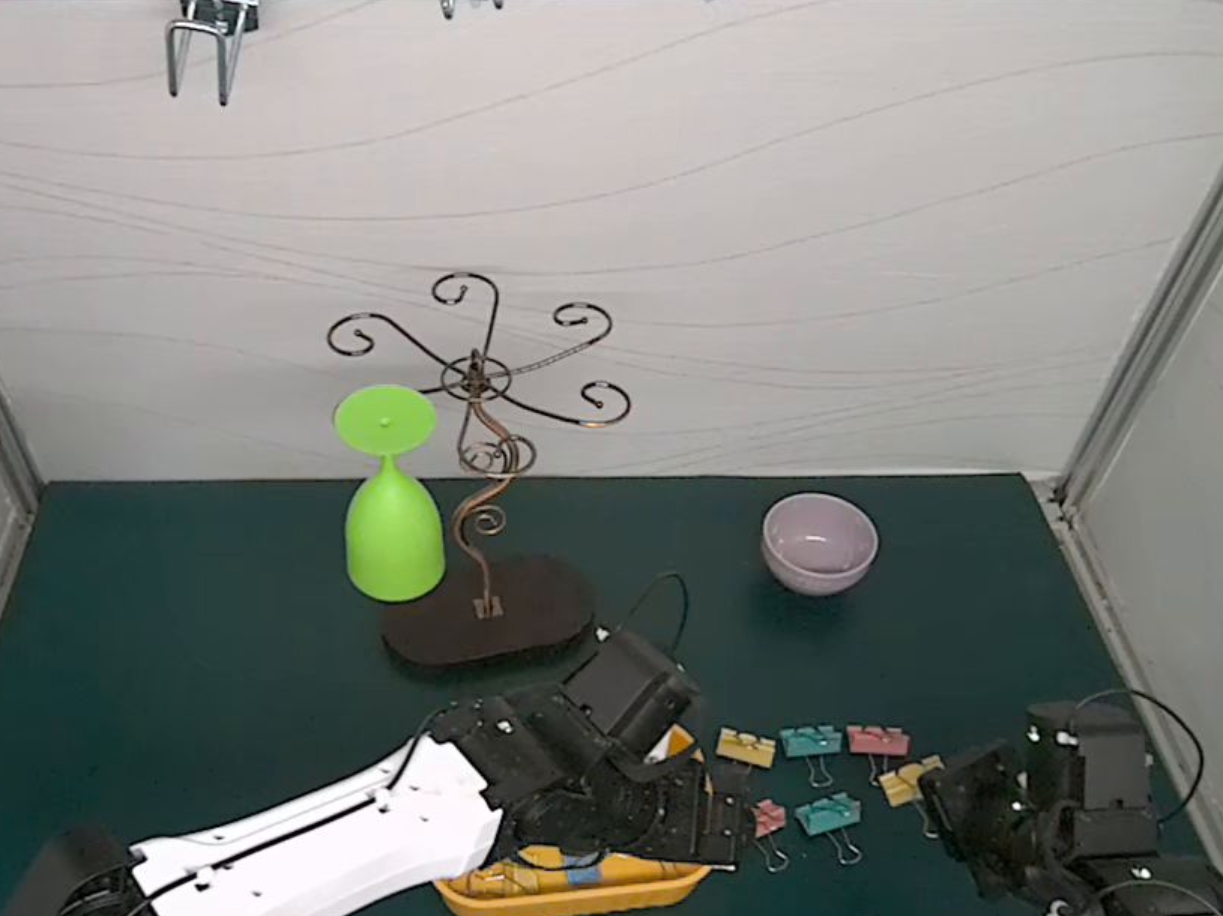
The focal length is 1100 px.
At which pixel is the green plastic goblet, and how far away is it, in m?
(395, 544), 0.885 m
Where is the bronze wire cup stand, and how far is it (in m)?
(490, 607), 1.109 m
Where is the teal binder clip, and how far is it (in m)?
(816, 744), 0.999 m
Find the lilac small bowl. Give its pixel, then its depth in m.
(816, 544), 1.166 m
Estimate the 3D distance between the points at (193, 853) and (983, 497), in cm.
103.0
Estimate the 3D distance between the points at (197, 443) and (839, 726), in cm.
73.6
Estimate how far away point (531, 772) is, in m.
0.58
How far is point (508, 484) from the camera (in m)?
0.97
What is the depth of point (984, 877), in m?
0.78
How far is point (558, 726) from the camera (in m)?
0.63
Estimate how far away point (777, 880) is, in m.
0.95
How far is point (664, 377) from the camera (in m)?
1.16
